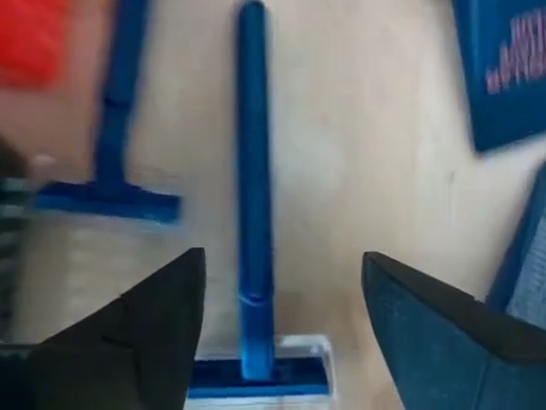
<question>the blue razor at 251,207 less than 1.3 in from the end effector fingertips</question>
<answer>Yes</answer>
